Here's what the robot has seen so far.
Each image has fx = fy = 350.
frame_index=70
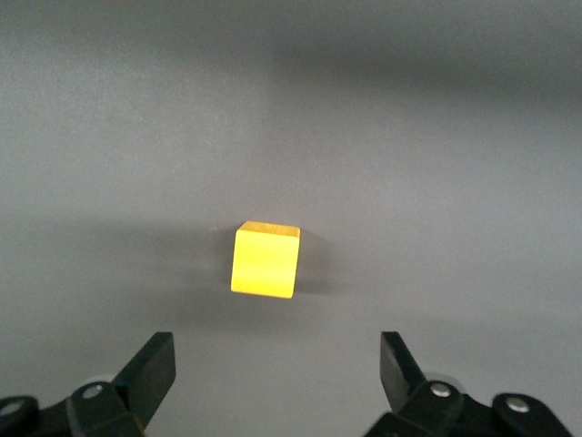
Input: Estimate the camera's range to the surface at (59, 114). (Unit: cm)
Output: 30.5 cm
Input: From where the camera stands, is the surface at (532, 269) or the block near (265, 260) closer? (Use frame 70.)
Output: The block near (265, 260)
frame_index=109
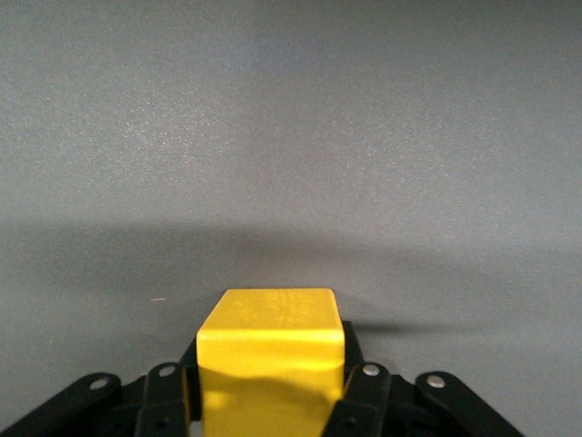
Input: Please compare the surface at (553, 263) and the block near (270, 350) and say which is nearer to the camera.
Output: The block near (270, 350)
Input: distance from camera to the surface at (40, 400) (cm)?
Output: 16.9 cm
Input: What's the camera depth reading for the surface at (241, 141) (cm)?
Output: 15.7 cm
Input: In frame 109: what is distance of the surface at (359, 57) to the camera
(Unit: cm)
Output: 15.3 cm
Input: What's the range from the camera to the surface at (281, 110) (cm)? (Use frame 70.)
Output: 30.4 cm
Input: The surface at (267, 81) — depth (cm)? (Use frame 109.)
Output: 15.5 cm
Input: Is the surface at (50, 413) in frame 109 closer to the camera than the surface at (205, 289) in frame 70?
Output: Yes
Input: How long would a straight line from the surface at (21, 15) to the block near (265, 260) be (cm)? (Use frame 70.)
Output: 29.3 cm
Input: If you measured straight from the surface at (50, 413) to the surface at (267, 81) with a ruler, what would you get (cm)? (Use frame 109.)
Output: 14.0 cm
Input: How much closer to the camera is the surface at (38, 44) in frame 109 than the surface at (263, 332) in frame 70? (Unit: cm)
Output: 17.3 cm
